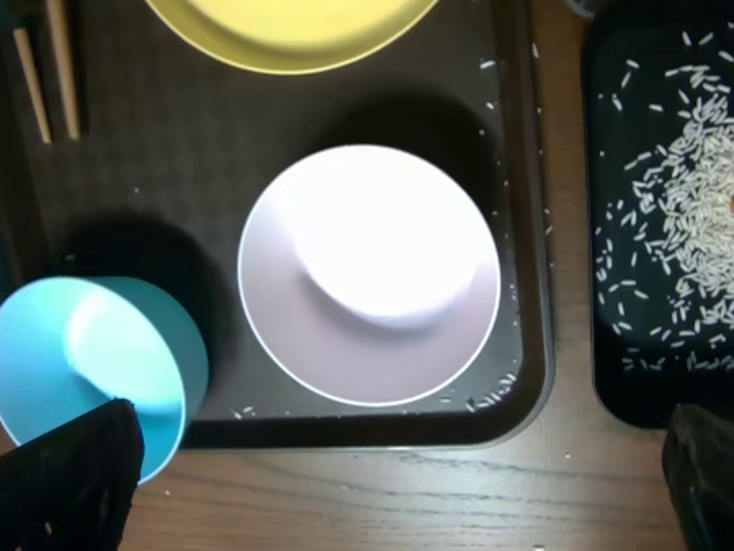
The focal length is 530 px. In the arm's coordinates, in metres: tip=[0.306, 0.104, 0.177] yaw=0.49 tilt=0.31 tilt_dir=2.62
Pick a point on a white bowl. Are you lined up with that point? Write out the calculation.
White bowl: pixel (370, 257)
Going straight down, the gripper lands at: (456, 267)
Offset right in the image ≈ -0.045 m
Offset up in the image ≈ 0.003 m
Image right, in the arm's axes = (cos(yaw), sin(yaw)) = (cos(0.49), sin(0.49)) = (0.882, 0.471)
Image up, in the arm's axes = (-sin(yaw), cos(yaw)) = (-0.471, 0.882)
Move = offset right · image right + offset up · image up = -0.045 · (0.882, 0.471) + 0.003 · (-0.471, 0.882) = (-0.041, -0.019) m
Goal = tip + move = (0.306, 0.104) + (-0.041, -0.019) = (0.265, 0.085) m
Length of the move = √((-0.041)² + (-0.019)²) = 0.045 m
Lined up (within 0.02 m)? 0.045 ≥ 0.02, so no
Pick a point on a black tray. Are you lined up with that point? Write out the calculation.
Black tray: pixel (126, 201)
Going straight down, the gripper lands at: (456, 267)
Offset right in the image ≈ -0.188 m
Offset up in the image ≈ 0.029 m
Image right, in the arm's axes = (cos(yaw), sin(yaw)) = (cos(0.49), sin(0.49)) = (0.882, 0.471)
Image up, in the arm's axes = (-sin(yaw), cos(yaw)) = (-0.471, 0.882)
Move = offset right · image right + offset up · image up = -0.188 · (0.882, 0.471) + 0.029 · (-0.471, 0.882) = (-0.179, -0.063) m
Goal = tip + move = (0.306, 0.104) + (-0.179, -0.063) = (0.127, 0.041) m
Length of the move = √((-0.179)² + (-0.063)²) = 0.190 m
Lined up (within 0.02 m)? 0.190 ≥ 0.02, so no
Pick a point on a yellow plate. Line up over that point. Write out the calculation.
Yellow plate: pixel (286, 18)
Going straight down, the gripper lands at: (456, 267)
Offset right in the image ≈ -0.087 m
Offset up in the image ≈ 0.122 m
Image right, in the arm's axes = (cos(yaw), sin(yaw)) = (cos(0.49), sin(0.49)) = (0.882, 0.471)
Image up, in the arm's axes = (-sin(yaw), cos(yaw)) = (-0.471, 0.882)
Move = offset right · image right + offset up · image up = -0.087 · (0.882, 0.471) + 0.122 · (-0.471, 0.882) = (-0.134, 0.067) m
Goal = tip + move = (0.306, 0.104) + (-0.134, 0.067) = (0.172, 0.171) m
Length of the move = √((-0.134)² + 0.067²) = 0.150 m
Lined up to begin with (within 0.02 m)? 0.150 ≥ 0.02, so no
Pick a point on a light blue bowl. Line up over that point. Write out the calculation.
Light blue bowl: pixel (43, 394)
Going straight down, the gripper lands at: (456, 267)
Offset right in the image ≈ -0.238 m
Offset up in the image ≈ -0.083 m
Image right, in the arm's axes = (cos(yaw), sin(yaw)) = (cos(0.49), sin(0.49)) = (0.882, 0.471)
Image up, in the arm's axes = (-sin(yaw), cos(yaw)) = (-0.471, 0.882)
Move = offset right · image right + offset up · image up = -0.238 · (0.882, 0.471) + (-0.083) · (-0.471, 0.882) = (-0.171, -0.185) m
Goal = tip + move = (0.306, 0.104) + (-0.171, -0.185) = (0.135, -0.081) m
Length of the move = √((-0.171)² + (-0.185)²) = 0.252 m
Lined up to begin with (within 0.02 m)? 0.252 ≥ 0.02, so no
